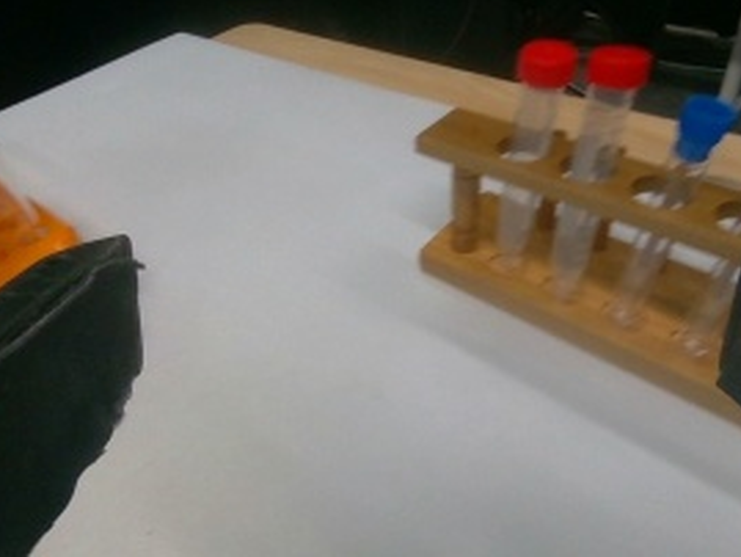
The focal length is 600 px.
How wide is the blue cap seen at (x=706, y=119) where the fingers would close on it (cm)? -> 1.4 centimetres
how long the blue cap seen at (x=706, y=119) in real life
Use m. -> 0.022 metres
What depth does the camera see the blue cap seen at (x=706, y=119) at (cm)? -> 19.9 centimetres
